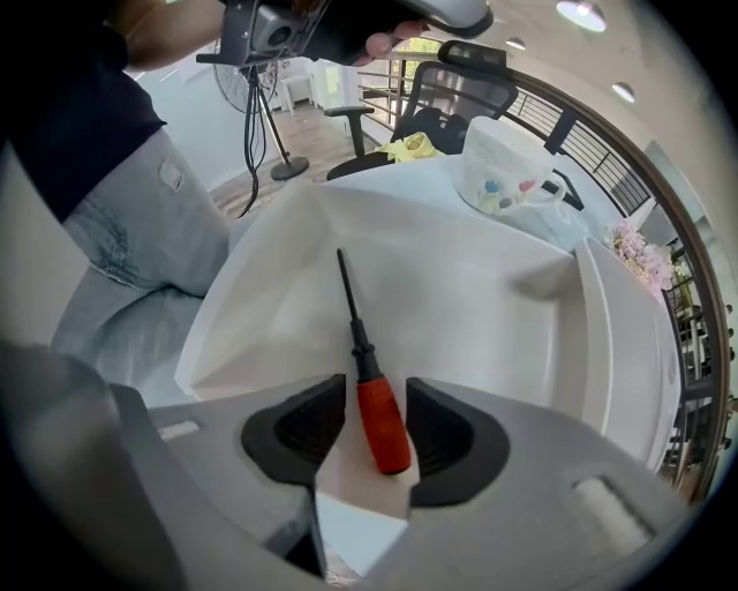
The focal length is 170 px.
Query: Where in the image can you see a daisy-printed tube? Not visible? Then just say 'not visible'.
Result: not visible
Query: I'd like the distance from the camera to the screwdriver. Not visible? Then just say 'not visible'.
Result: Depth: 91 mm.
